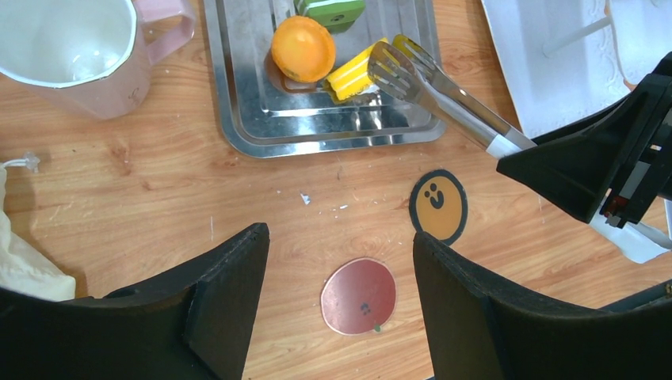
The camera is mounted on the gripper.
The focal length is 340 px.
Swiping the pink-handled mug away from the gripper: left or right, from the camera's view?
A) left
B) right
A
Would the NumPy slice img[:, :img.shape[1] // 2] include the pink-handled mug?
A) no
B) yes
B
